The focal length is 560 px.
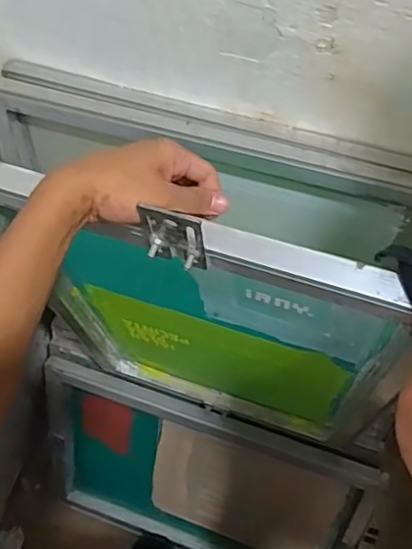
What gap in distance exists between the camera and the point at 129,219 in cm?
42.7

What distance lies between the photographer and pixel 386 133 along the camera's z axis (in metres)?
0.682

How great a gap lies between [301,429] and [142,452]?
37.8 cm

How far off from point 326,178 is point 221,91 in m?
0.181

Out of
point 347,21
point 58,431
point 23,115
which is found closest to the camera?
point 347,21

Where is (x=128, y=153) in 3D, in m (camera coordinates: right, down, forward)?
(-0.058, -0.091, 0.422)

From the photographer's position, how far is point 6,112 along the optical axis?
32.23 inches

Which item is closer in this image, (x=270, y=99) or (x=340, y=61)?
(x=340, y=61)

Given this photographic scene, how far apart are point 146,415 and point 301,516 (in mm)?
389

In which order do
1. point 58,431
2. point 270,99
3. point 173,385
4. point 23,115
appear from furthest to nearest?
point 58,431
point 173,385
point 23,115
point 270,99

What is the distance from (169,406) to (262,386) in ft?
0.724

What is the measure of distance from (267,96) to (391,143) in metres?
0.169

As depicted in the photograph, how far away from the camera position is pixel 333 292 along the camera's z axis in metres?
0.442

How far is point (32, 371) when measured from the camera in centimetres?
129.7

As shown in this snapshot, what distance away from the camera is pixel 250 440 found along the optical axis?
1.090 meters

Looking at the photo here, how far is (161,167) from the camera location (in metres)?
0.433

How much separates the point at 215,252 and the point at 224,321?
0.761 feet

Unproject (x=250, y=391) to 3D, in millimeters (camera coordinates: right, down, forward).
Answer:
(79, 205, 1003)

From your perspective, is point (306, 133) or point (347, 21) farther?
point (306, 133)

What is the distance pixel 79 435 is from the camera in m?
1.246

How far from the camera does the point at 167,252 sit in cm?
47.5

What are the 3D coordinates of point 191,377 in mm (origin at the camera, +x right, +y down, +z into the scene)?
(-26, 189, 1052)
